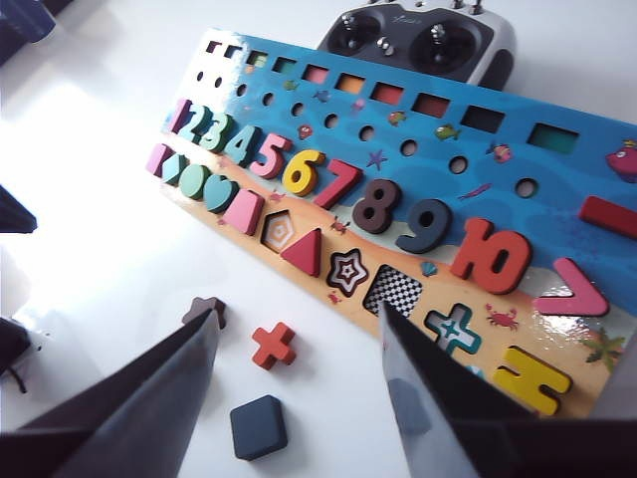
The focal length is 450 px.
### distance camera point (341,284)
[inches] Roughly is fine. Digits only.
13

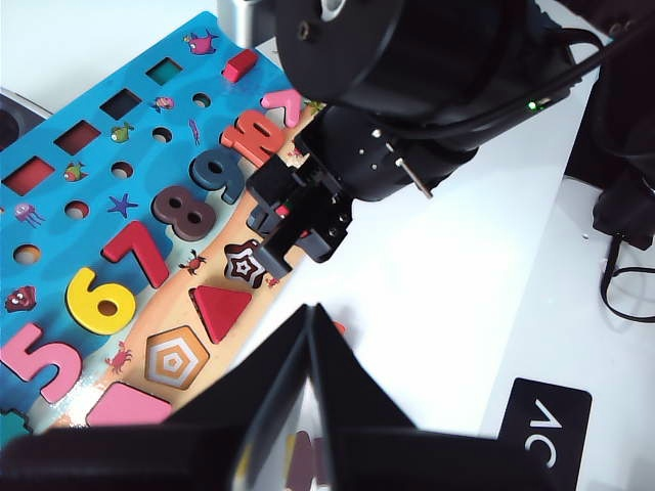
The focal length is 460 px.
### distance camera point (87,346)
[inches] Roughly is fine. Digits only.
12

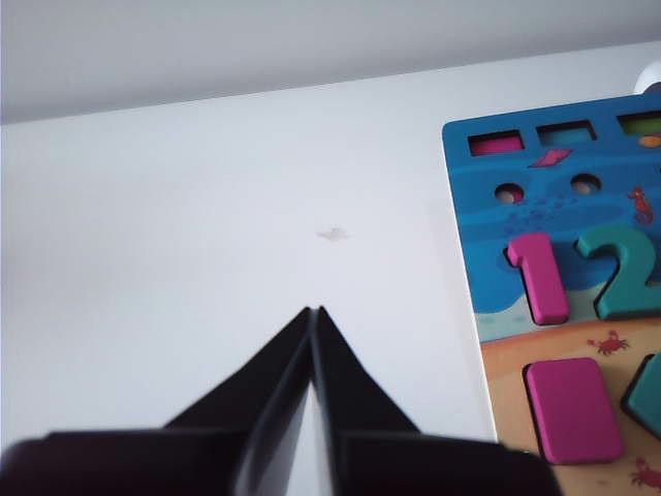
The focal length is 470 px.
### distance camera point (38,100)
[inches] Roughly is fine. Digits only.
22

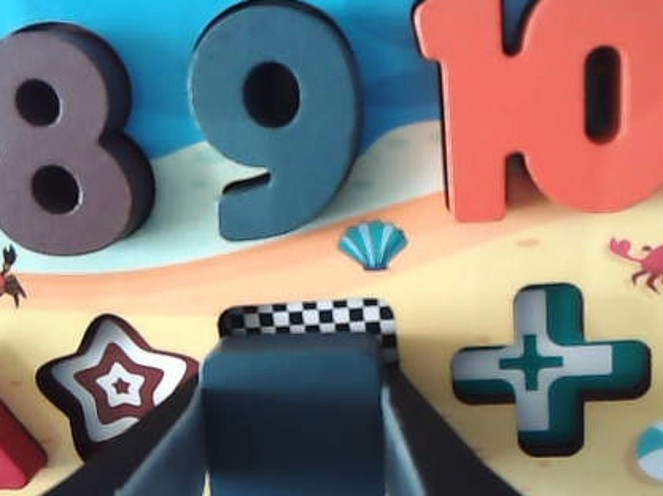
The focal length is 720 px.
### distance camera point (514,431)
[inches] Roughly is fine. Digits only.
6

